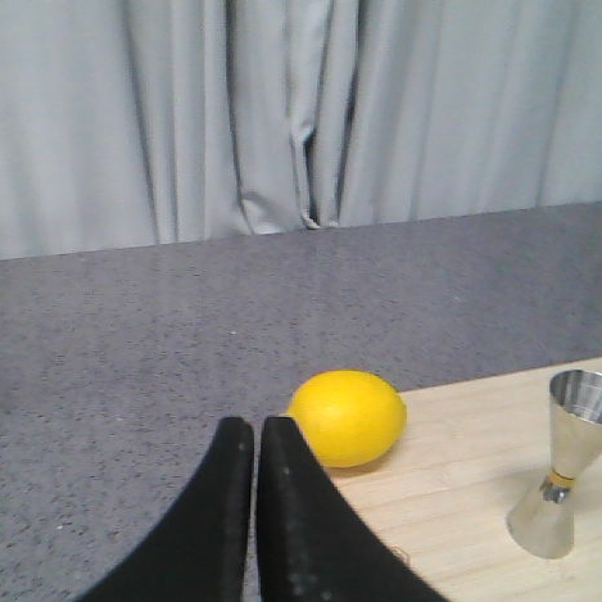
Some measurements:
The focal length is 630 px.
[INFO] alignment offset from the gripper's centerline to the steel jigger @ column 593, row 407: 0.193m right; 0.122m down
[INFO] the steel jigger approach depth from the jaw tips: 0.214m
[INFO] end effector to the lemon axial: 0.266m
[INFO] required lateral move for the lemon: right
